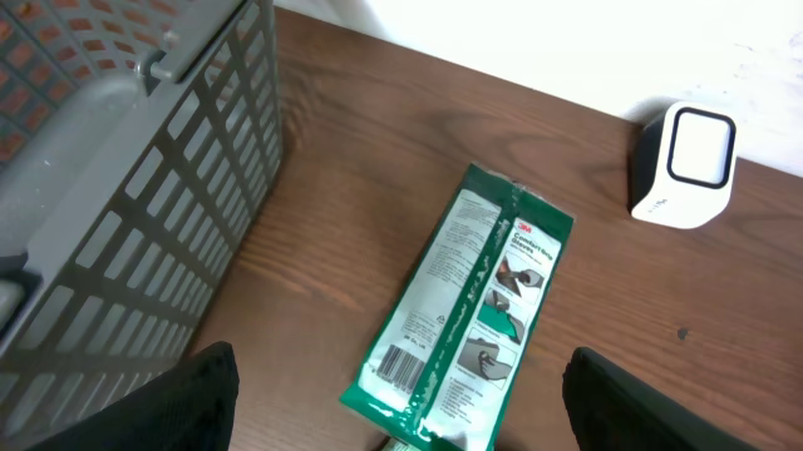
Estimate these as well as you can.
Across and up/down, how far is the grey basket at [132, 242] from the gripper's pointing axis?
left 13.4 centimeters / down 2.3 centimeters
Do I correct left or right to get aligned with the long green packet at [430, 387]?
right
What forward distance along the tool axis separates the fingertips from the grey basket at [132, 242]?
about 10.5 centimeters
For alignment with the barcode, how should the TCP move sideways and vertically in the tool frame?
left 0.4 centimeters / down 20.3 centimeters
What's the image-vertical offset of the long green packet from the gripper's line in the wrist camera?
down 21.6 centimeters
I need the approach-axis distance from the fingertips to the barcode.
about 19.9 centimeters
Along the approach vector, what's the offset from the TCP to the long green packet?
about 19.0 centimeters
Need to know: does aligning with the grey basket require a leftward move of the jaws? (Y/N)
Y
